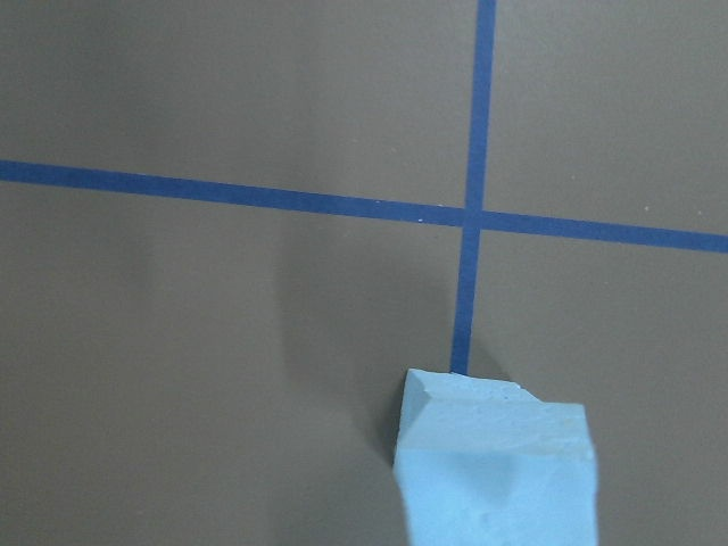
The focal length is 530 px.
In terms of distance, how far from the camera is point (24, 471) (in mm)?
270

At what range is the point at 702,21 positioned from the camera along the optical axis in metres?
0.29

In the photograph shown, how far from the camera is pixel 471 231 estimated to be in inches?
11.27

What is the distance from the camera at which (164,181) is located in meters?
0.27

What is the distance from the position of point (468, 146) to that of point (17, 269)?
24.0 centimetres

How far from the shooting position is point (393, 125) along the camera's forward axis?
0.28 metres

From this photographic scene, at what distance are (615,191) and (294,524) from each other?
254 millimetres

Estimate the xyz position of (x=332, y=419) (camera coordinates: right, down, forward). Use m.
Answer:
(-0.017, 0.078, 0.285)

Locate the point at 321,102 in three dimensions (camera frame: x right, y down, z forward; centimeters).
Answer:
(-2.2, -8.9, 27.4)

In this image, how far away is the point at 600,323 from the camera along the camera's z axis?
0.30m

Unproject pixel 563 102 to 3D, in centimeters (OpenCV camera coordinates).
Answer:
(10.9, -9.4, 28.7)

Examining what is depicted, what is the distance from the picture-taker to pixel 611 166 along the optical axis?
29.2 cm

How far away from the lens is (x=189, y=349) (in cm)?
27.5

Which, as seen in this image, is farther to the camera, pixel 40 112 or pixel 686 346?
pixel 686 346

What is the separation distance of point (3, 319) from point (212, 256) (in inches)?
4.24

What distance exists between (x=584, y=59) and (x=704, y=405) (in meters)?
0.21

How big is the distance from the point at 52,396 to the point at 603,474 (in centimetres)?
30.2

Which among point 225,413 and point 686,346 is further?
point 686,346

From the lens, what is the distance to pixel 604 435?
0.986 feet

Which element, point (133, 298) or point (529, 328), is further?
point (529, 328)

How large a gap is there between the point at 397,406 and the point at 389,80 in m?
0.17
